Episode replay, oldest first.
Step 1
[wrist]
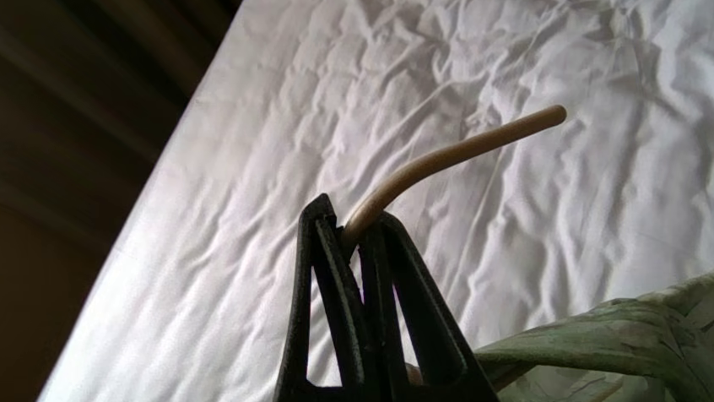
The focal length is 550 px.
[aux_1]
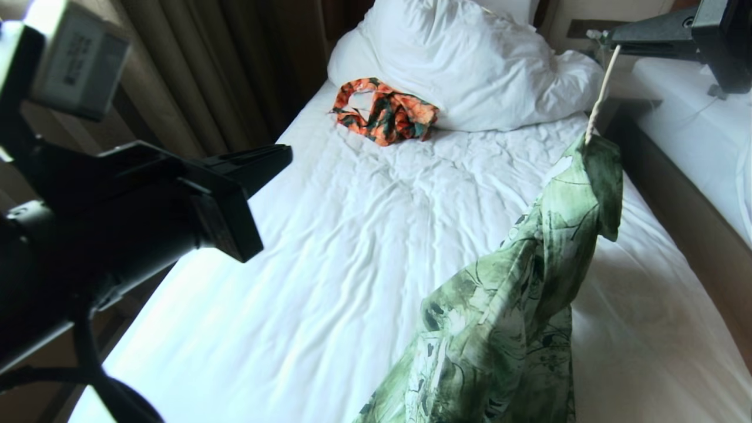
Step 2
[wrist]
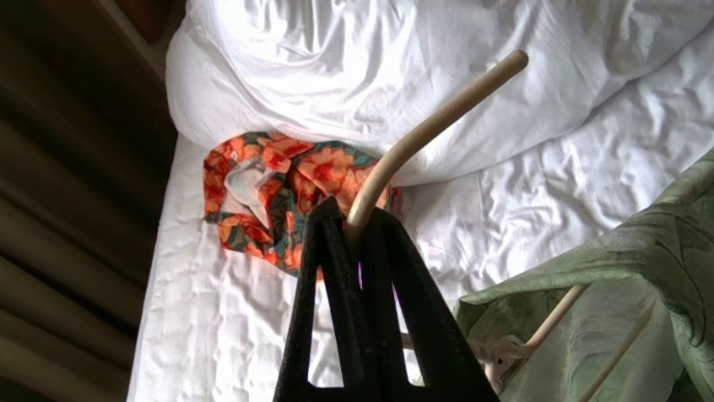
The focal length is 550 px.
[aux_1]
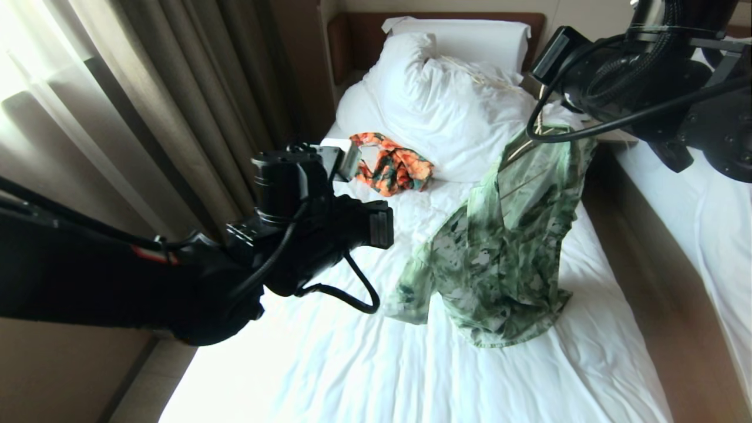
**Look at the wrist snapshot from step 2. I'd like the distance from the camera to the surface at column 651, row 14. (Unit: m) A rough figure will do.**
0.8 m

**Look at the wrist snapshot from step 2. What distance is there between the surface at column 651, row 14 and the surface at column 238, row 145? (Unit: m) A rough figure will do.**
0.7 m

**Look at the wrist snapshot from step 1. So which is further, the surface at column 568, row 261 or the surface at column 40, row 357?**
The surface at column 40, row 357

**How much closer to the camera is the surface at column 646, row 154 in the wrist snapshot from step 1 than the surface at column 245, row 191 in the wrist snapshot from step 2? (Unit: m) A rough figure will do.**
0.5 m

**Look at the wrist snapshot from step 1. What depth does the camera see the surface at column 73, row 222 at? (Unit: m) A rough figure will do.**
1.6 m

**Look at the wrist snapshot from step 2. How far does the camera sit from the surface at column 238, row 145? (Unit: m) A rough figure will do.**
1.0 m

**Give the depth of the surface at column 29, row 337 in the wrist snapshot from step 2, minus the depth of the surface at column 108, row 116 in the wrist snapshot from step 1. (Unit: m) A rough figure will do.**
-0.2 m

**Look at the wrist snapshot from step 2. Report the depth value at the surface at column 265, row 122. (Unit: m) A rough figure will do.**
1.0 m

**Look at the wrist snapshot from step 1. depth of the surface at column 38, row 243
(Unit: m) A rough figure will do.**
1.5 m

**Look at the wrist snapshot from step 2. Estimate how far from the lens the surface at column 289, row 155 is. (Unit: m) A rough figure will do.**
1.0 m

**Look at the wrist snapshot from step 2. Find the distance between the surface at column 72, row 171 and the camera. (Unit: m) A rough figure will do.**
1.7 m

